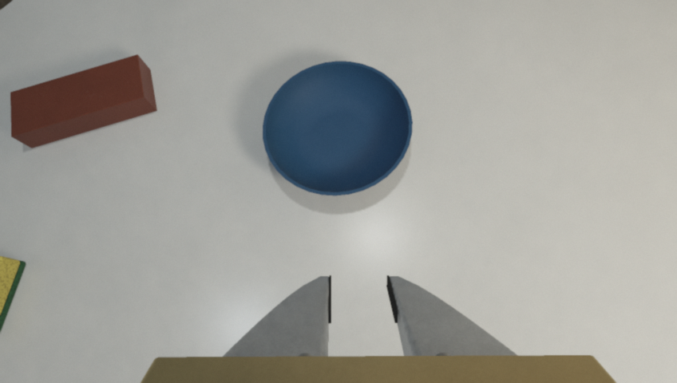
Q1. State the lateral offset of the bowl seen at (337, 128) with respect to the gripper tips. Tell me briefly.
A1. About 7 millimetres left, I think.

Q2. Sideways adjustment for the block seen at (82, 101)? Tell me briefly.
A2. Roughly 249 millimetres left for the block seen at (82, 101).

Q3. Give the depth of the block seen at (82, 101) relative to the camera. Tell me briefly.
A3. 414 millimetres from the camera.

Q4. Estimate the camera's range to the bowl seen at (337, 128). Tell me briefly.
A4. Looks like 407 millimetres.

